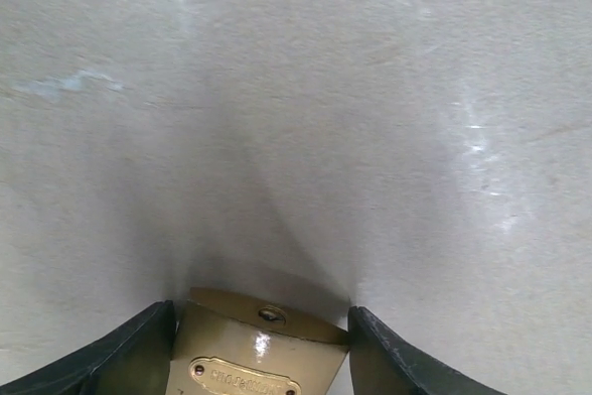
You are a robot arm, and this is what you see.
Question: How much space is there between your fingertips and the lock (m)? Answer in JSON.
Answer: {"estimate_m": 0.021}

